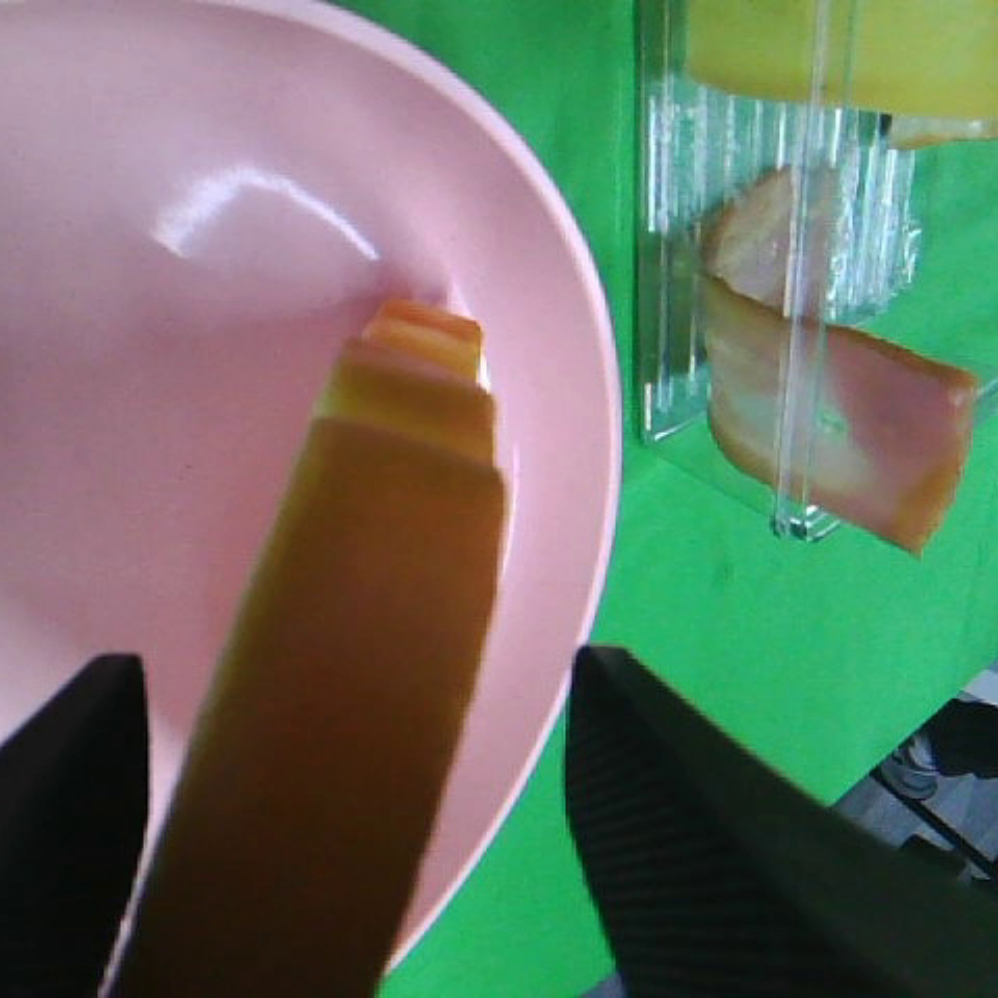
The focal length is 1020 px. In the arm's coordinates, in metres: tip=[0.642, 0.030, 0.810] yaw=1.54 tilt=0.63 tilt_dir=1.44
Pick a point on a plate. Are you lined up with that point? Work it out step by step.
Plate: pixel (36, 258)
Spot straight below the gripper: (100, 499)
Gap right in the picture ≈ -0.007 m
Gap up in the picture ≈ 0.042 m
Picture right, in the arm's axes = (cos(yaw), sin(yaw)) = (cos(1.54), sin(1.54)) = (0.031, 1.000)
Picture up, in the arm's axes = (-sin(yaw), cos(yaw)) = (-1.000, 0.031)
Move = gap right · picture right + gap up · picture up = -0.007 · (0.031, 1.000) + 0.042 · (-1.000, 0.031) = (-0.042, -0.006) m
Goal = tip + move = (0.642, 0.030) + (-0.042, -0.006) = (0.600, 0.024) m
Distance to move = √((-0.042)² + (-0.006)²) = 0.042 m
Lined up (within 0.02 m)? 0.042 ≥ 0.02, so no
